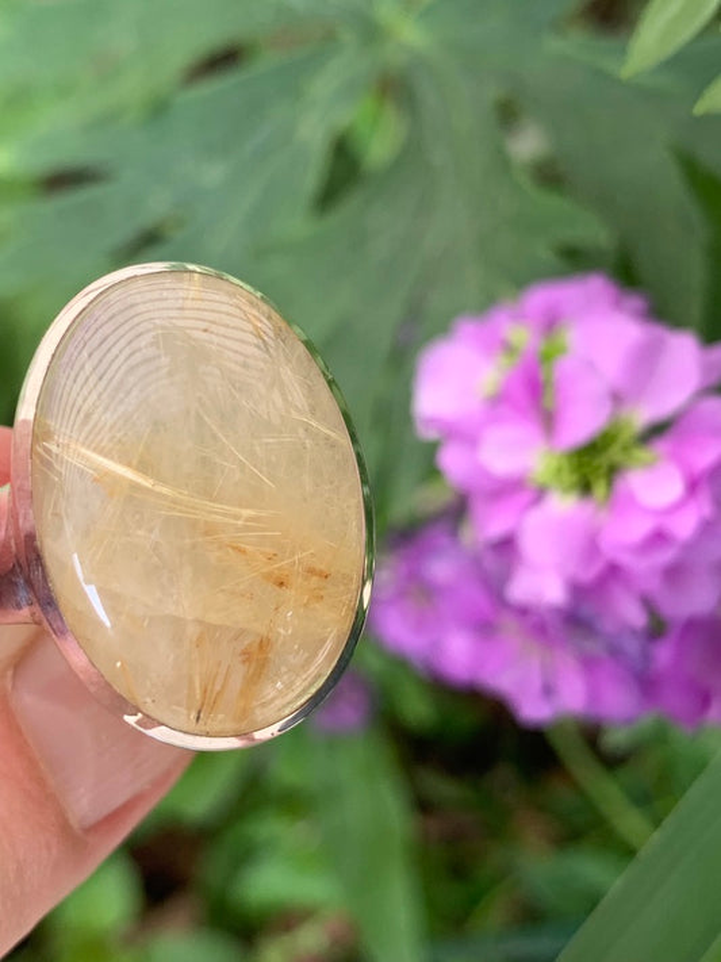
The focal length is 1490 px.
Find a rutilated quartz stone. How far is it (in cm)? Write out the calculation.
Location: (199, 501)
Endpoints: (154, 273), (244, 732)
Size in pixels = sqrt((244 - 154)**2 + (732 - 273)**2) = 468 px
Physical size ~ 3.5 cm
Distance = focal length * physical size / size in pixels = 1490 * 3.5 / 468 = 11.1 cm
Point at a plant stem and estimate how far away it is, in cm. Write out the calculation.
Location: (599, 785)
Endpoints: (553, 725), (644, 843)
Size in pixels = sqrt((644 - 553)**2 + (843 - 725)**2) = 149 px
Physical size ~ 2.0 cm
Distance = focal length * physical size / size in pixels = 1490 * 2.0 / 149 = 20.0 cm
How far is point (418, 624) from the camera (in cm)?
16.6
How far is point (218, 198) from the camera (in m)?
0.179
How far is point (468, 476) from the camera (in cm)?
13.0
